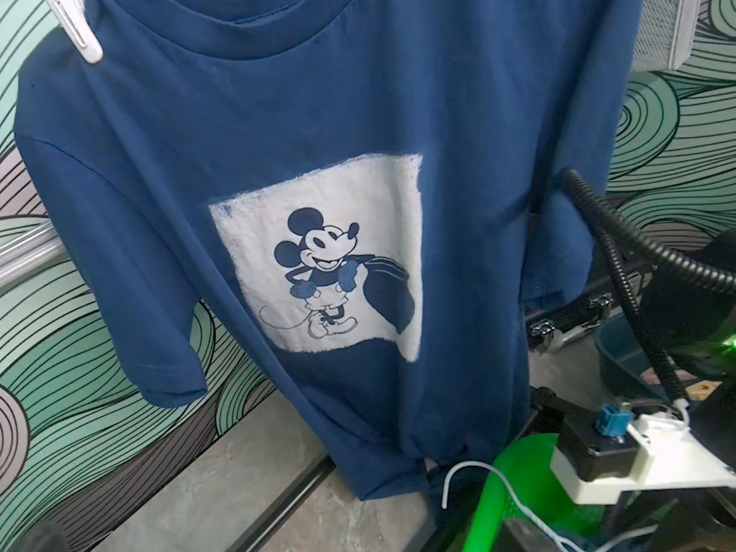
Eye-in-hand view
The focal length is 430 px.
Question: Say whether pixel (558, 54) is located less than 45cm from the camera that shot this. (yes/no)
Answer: Yes.

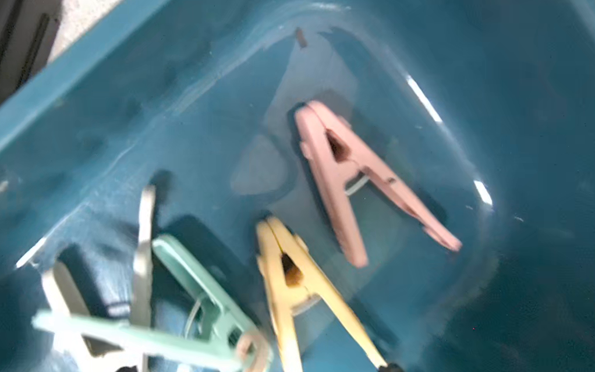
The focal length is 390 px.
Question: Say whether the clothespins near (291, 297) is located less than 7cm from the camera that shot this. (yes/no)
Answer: No.

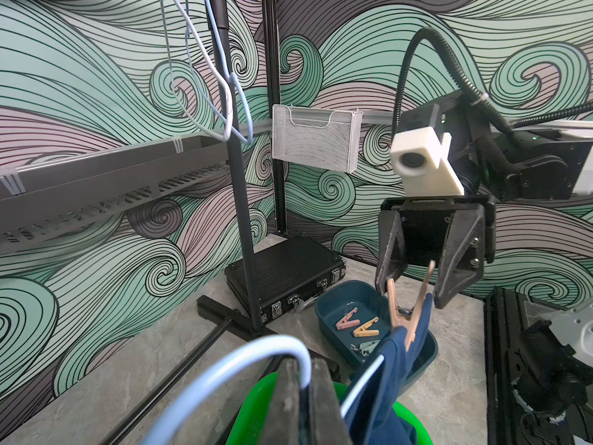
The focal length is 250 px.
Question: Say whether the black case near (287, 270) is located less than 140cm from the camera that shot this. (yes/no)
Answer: Yes.

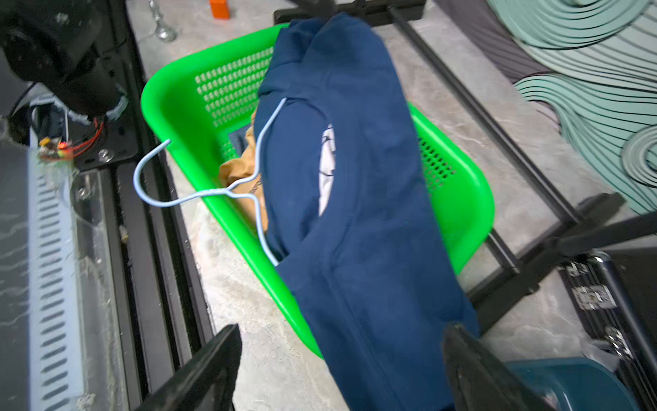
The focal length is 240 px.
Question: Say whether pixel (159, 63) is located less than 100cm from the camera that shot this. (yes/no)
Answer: Yes.

